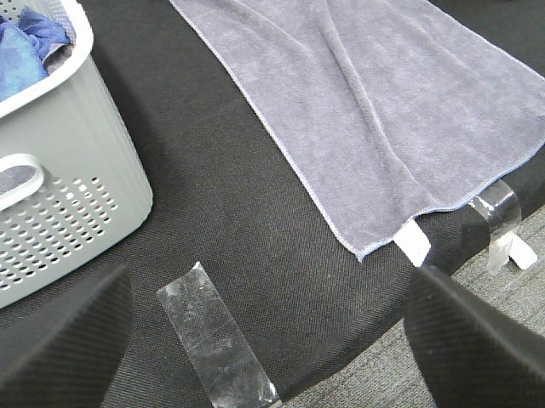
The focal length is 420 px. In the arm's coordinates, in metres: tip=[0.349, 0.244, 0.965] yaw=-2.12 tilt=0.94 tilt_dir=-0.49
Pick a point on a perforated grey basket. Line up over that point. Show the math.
Perforated grey basket: at (86, 197)
Going straight down, the gripper lands at: (288, 396)
Error right in the picture ≈ -0.146 m
Error up in the picture ≈ 0.124 m
Picture right, in the arm's axes = (cos(yaw), sin(yaw)) = (cos(-2.12), sin(-2.12)) = (-0.522, -0.853)
Picture up, in the arm's axes = (-sin(yaw), cos(yaw)) = (0.853, -0.522)
Move = error right × picture right + error up × picture up = -0.146 × (-0.522, -0.853) + 0.124 × (0.853, -0.522) = (0.182, 0.060) m
New position = tip + move = (0.349, 0.244) + (0.182, 0.060) = (0.531, 0.304) m
Length of the move = √(0.182² + 0.060²) = 0.192 m
Lined up before the move (within 0.02 m)? 0.192 ≥ 0.02, so no
